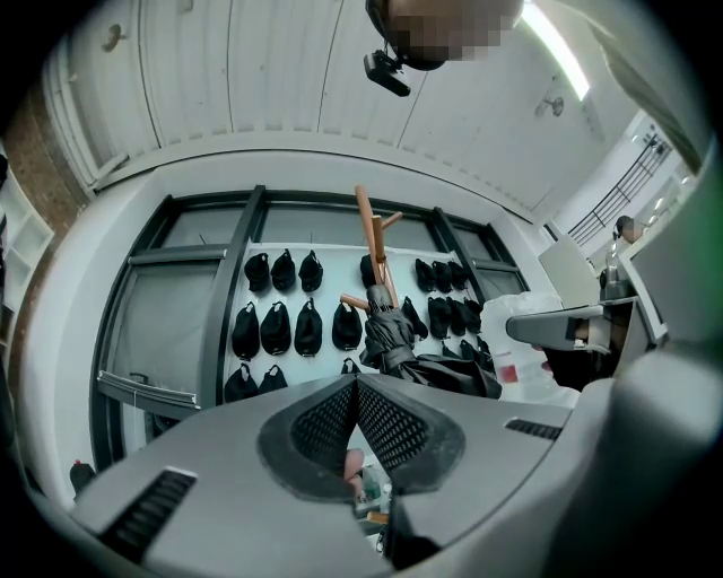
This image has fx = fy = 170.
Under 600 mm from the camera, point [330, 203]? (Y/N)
N
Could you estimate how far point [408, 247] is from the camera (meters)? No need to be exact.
It's roughly 1.43 m from the lens.
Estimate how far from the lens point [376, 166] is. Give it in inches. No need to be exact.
It's 46 in away.
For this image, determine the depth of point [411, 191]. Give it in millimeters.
The depth is 1363 mm.
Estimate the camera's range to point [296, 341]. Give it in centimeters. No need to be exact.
It's roughly 75 cm from the lens.
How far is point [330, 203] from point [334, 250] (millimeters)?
Looks like 566 mm.
